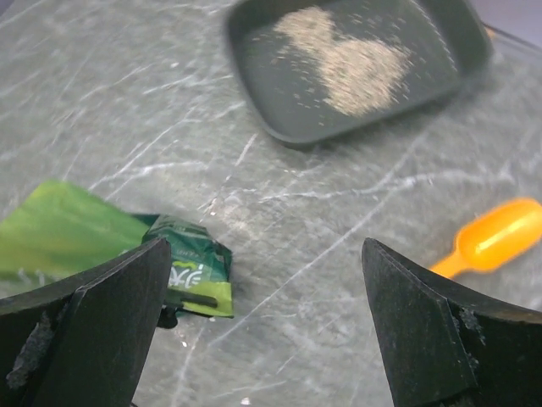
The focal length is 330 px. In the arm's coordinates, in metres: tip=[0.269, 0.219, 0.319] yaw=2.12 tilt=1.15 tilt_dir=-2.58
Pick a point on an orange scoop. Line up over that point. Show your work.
Orange scoop: at (495, 237)
Where the gripper would land: (284, 278)
Gap right in the image ~ 0.258 m
Gap up in the image ~ 0.045 m
Image right, in the arm's axes = (cos(yaw), sin(yaw)) = (cos(2.12), sin(2.12)) = (-0.522, 0.853)
Image up, in the arm's axes = (-sin(yaw), cos(yaw)) = (-0.853, -0.522)
Move = gap right * image right + gap up * image up = 0.258 * (-0.522, 0.853) + 0.045 * (-0.853, -0.522) = (-0.173, 0.197) m
New position = tip + move = (0.269, 0.219) + (-0.173, 0.197) = (0.096, 0.416) m
Length of the move = sqrt((-0.173)**2 + 0.197**2) = 0.262 m
Lined up to begin with (within 0.02 m)? 0.262 >= 0.02, so no
